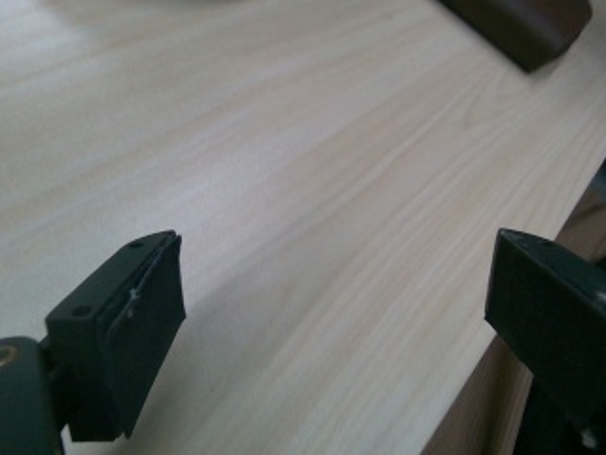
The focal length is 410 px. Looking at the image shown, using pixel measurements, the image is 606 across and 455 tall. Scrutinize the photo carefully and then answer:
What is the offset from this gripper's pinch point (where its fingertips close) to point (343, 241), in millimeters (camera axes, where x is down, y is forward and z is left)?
(-2, 50, -9)

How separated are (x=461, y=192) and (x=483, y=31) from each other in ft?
0.436

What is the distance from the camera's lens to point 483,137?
0.732 feet

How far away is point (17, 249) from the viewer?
0.402 feet

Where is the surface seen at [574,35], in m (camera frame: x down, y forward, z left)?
(-0.120, 0.257, -0.169)

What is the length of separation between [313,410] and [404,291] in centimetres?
5.9

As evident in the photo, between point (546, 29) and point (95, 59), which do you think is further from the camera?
point (546, 29)

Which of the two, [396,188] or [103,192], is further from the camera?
[396,188]

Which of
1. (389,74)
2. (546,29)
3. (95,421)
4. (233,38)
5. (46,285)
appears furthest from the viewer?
(546,29)

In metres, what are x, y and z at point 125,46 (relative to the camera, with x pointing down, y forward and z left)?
(-0.076, 0.169, 0.074)

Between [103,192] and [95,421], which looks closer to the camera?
[95,421]

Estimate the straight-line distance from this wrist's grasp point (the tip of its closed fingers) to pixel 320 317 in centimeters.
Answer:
4.1

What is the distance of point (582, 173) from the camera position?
23.9 cm

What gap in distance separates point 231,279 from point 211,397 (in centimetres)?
3.8

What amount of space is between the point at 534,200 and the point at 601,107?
0.415 feet

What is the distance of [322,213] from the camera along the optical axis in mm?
166

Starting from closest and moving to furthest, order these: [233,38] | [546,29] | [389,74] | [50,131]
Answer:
1. [50,131]
2. [233,38]
3. [389,74]
4. [546,29]

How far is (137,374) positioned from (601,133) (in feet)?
1.003

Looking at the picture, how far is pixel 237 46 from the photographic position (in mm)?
191

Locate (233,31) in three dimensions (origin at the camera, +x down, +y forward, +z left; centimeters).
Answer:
(-9.3, 19.4, 3.3)

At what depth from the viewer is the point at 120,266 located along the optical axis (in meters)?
0.079

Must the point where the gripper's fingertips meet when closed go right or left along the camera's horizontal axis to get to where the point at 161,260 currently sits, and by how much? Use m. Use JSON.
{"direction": "left", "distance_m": 0.038}

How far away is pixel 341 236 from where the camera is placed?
16.4 centimetres

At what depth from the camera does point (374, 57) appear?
22.2 cm

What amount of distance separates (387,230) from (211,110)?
0.291ft

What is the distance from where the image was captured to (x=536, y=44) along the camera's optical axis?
251 millimetres

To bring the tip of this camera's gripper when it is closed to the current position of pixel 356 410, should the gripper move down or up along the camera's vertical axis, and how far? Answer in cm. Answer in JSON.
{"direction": "down", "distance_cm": 5.3}
